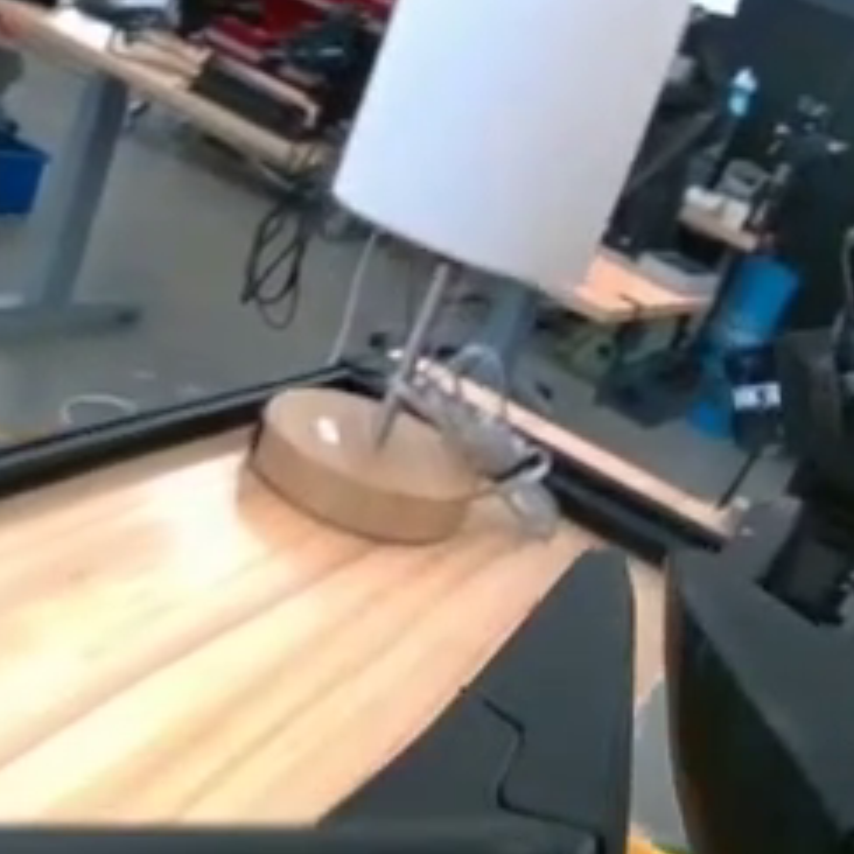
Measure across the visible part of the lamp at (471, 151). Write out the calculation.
True span ≈ 14.6 cm
Endpoints: (362, 110), (611, 205)
Span in pixels = √((611 − 362)² + (205 − 110)²) = 267 px
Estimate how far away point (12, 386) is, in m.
2.52
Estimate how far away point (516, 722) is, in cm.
7.0
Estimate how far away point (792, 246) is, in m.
4.34
